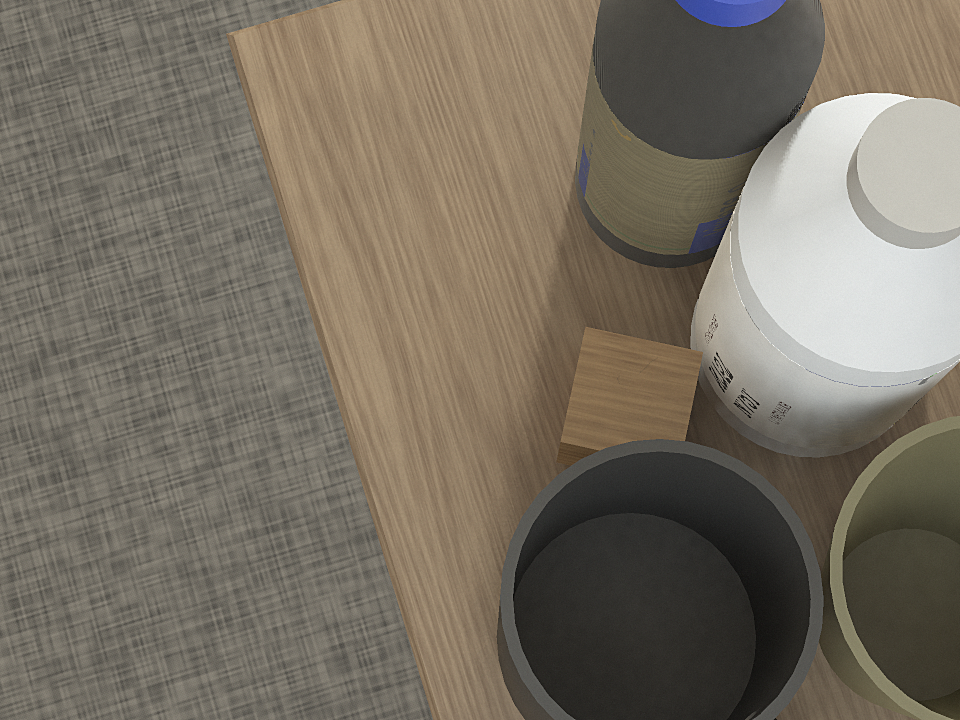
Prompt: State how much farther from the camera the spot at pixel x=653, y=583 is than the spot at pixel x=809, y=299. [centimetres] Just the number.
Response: 10.9

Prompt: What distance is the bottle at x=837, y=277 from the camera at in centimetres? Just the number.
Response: 47.8

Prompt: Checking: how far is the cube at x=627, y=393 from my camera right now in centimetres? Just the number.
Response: 57.6

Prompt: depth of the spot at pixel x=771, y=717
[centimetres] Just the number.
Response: 48.7

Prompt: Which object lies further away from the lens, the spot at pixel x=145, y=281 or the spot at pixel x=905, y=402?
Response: spot at pixel x=145, y=281

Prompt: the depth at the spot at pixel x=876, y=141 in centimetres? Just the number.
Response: 45.1

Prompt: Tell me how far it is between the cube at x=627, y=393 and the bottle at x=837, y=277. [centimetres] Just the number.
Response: 11.0

